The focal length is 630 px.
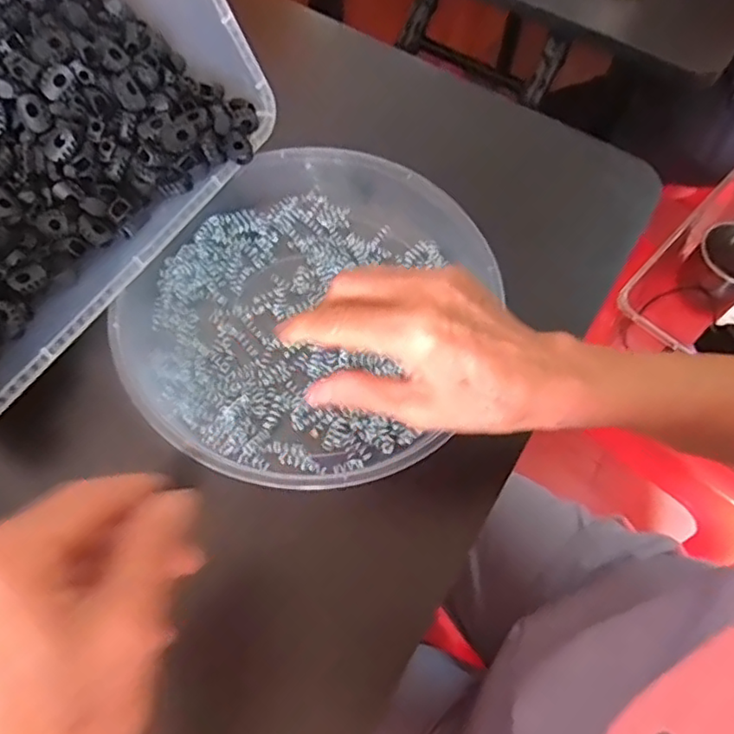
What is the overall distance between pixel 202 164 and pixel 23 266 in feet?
0.412

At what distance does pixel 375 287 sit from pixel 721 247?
2.029ft

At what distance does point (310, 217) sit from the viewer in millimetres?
448

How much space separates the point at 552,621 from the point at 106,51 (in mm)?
466

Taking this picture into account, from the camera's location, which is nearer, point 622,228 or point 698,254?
point 622,228

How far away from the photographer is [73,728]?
170mm

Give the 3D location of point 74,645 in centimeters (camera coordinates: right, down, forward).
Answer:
(-8.3, 7.9, 17.7)

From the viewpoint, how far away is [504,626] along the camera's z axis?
53.0 cm

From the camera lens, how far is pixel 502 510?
53.3cm

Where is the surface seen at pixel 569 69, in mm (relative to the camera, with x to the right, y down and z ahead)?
(257, -377, 792)

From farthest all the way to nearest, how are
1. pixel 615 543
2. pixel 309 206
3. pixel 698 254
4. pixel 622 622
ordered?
pixel 698 254, pixel 615 543, pixel 309 206, pixel 622 622

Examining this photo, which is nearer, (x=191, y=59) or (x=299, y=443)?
(x=299, y=443)

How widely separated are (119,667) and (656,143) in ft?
2.859

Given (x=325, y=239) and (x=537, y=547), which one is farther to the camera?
(x=537, y=547)

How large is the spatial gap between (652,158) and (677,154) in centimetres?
3.6

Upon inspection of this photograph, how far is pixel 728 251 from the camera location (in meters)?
0.735

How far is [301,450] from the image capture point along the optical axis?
371 mm

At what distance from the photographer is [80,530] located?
0.666 ft

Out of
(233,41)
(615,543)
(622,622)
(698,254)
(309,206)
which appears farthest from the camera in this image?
(698,254)

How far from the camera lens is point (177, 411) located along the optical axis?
0.379 m

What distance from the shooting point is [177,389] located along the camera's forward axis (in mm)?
384

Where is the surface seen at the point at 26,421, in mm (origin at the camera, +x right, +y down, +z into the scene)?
(-231, 37, 425)

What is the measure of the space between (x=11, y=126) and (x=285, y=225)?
176mm
